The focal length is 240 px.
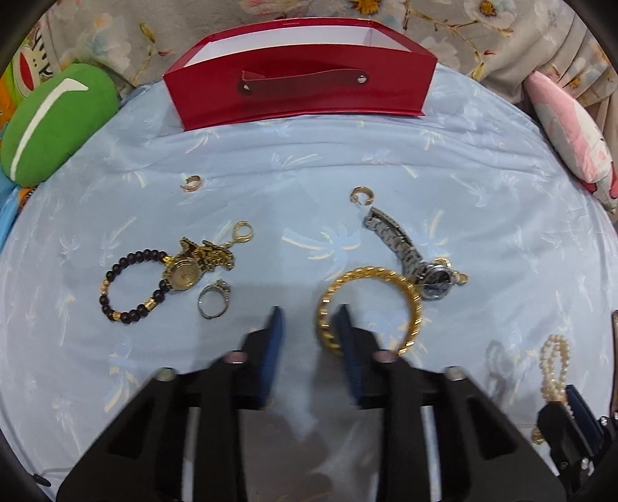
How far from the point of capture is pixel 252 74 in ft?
0.63

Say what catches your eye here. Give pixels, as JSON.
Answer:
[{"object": "dark bead bracelet", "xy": [131, 288]}, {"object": "gold bangle", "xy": [368, 309]}]

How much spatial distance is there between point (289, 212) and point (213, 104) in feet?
0.60

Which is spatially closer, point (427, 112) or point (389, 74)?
point (389, 74)

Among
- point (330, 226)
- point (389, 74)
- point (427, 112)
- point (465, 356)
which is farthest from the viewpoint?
point (427, 112)

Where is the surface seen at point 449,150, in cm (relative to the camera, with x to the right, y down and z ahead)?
(16.5, -11.8, 22.6)

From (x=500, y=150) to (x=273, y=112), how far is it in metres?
0.33

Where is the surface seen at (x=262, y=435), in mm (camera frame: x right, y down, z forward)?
(-24, 93, 92)

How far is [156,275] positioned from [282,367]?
0.347 feet

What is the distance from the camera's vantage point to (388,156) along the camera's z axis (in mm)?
209

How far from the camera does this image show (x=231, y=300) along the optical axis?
0.13 meters

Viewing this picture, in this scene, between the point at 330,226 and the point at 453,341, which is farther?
the point at 330,226

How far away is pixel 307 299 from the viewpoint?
0.13 meters

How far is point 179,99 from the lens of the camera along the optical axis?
0.21 meters

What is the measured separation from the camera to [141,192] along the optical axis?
18.7cm

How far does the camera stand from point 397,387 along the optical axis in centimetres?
6.0

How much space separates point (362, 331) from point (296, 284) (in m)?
0.06

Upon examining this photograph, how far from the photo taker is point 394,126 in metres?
0.24
